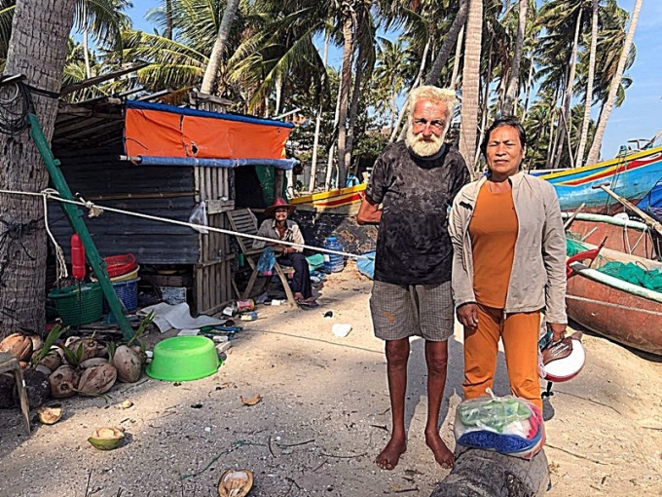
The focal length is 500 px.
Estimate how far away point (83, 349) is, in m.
4.098
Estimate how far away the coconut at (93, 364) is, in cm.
395.1
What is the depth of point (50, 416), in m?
3.332
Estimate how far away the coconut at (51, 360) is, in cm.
390.4
